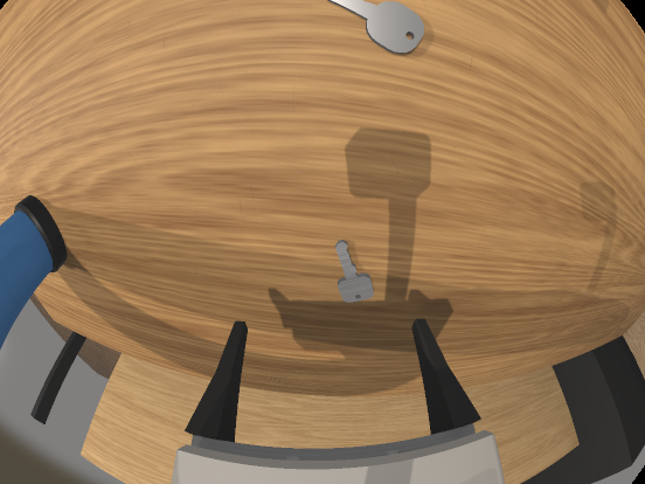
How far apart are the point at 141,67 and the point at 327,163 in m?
0.117

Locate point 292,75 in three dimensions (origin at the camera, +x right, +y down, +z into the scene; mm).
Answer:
(-13, -75, 93)

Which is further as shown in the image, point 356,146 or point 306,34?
point 356,146

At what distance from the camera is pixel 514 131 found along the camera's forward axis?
9.9cm

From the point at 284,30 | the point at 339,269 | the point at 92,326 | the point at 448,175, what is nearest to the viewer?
the point at 284,30

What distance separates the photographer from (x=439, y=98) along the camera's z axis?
9.5cm

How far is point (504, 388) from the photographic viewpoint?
526mm

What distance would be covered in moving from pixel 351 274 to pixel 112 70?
0.197 m

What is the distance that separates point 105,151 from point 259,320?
174 mm

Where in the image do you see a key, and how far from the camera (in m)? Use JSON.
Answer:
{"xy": [352, 279], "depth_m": 0.157}

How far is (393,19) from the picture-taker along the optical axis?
72 millimetres

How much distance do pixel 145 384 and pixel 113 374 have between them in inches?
4.70

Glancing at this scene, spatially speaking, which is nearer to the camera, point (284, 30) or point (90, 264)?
point (284, 30)

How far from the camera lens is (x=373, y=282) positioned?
0.163 m

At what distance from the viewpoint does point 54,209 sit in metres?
0.128

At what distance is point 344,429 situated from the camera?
1.501ft

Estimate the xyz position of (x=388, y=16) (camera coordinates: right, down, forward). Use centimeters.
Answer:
(2.9, -9.7, 7.2)

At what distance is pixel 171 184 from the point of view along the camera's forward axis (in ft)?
0.402
